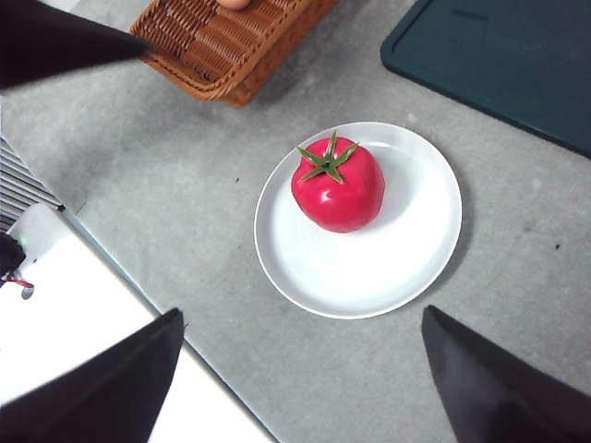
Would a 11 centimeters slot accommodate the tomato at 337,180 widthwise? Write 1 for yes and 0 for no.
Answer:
1
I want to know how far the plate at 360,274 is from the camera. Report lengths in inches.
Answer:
14.2 inches
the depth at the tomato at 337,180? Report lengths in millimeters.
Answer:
323 millimeters
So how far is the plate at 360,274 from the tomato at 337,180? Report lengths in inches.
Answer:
3.6 inches
